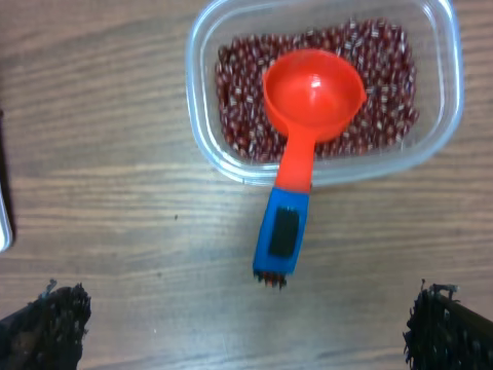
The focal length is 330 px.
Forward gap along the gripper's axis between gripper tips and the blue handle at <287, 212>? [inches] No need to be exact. Something like 3 inches.
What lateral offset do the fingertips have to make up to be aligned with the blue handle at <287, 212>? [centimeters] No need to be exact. 2 centimeters to the right or so.
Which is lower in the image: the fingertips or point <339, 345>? In the image, point <339, 345> appears lower than the fingertips.
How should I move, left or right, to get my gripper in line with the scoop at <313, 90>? The scoop at <313, 90>? right.
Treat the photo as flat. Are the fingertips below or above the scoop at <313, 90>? In the photo, the fingertips are below the scoop at <313, 90>.
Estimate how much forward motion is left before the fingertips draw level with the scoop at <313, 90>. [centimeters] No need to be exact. Still 17 centimeters.
